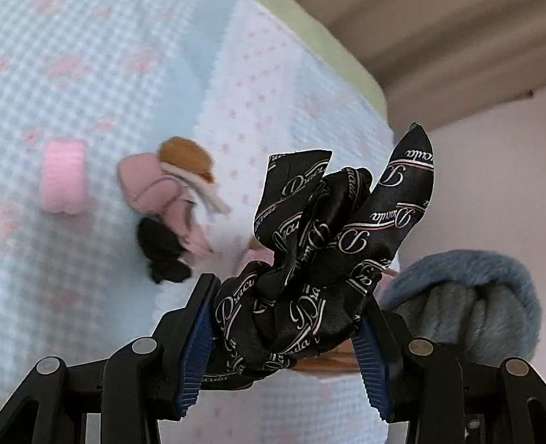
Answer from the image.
Q1. What's the additional depth of the surface at <50, 134> compared with the black printed satin scrunchie at pixel <327, 263>?
A1. roughly 21.3 centimeters

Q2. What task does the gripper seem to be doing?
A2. Picking up and moving an item

Q3. At what distance from the camera does the surface at <183, 238> appear?
A3. roughly 38.5 centimeters

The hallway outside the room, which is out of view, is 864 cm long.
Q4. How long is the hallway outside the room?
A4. 864 cm

Q5. Relative to the camera, is the surface at <73, 225> nearer than the surface at <236, 323>?
A5. no

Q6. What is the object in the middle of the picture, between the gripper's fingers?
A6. It is a crumpled piece of shiny black material with white markings.

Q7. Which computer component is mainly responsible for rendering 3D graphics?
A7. The graphics card (GPU)

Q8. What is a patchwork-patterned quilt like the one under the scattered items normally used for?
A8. Covering a bed

